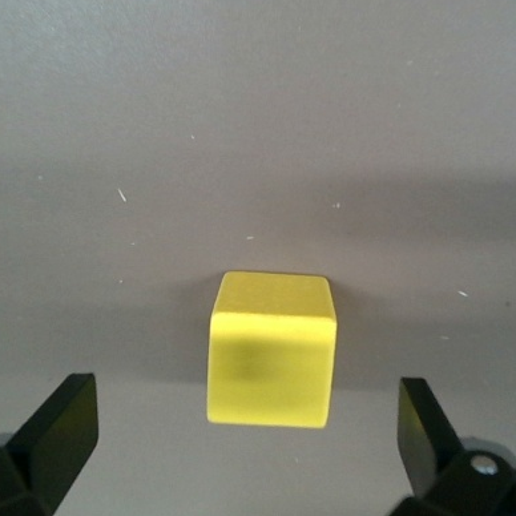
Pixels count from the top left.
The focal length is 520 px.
how much do i slide the jaws over and up or down so they're lined up on the yellow block
Answer: right 0.006 meters / up 0.007 meters
how far forward along the approach axis is the yellow block relative to the finger tips
Answer: about 0.039 meters
